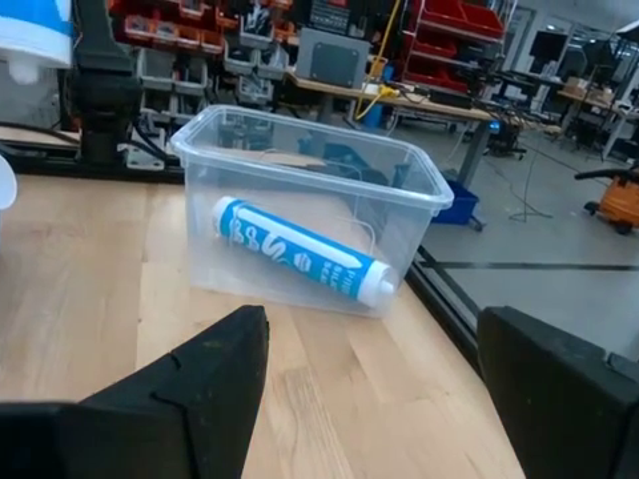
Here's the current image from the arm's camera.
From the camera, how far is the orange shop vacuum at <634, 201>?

About 3.30 m from the camera.

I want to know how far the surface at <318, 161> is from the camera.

About 0.51 m.

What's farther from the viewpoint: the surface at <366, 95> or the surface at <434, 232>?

The surface at <434, 232> is farther.

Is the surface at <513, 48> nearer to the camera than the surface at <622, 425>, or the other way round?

The surface at <622, 425>.

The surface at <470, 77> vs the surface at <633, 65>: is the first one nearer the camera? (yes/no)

yes

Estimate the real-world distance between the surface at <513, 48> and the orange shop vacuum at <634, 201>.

Estimated: 2.40 m.

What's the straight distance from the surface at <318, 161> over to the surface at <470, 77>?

It's about 3.74 m.

